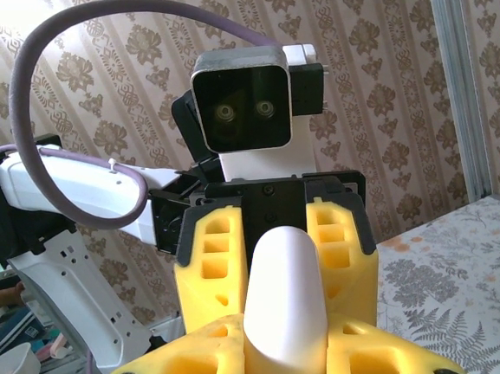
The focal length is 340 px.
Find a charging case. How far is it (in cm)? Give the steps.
Location: (286, 283)
Endpoints: (243, 319), (327, 319)
Apparent size = 327 - 243 = 84 px
Actual size: about 2.0 cm
Distance from the camera = focal length * actual size / apparent size = 340 * 2.0 / 84 = 8.1 cm
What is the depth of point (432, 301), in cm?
55.2
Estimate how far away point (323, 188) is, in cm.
16.4
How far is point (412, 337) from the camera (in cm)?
50.4
